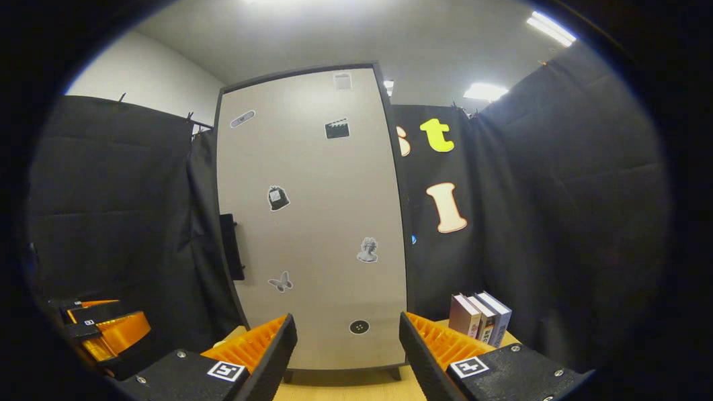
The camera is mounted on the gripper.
Which one is more distant from the lens: the handle at (232, 247) or point (489, 191)?

Looks like point (489, 191).

From this vantage point, how far off is point (261, 143)? Use metres.

0.39m from the camera.

In this picture, how far from the camera is point (351, 130)? Use metres.

The depth is 0.40m.

Estimate how far from the lens point (230, 305) is. Use metres.

Roughly 0.88m from the viewpoint.

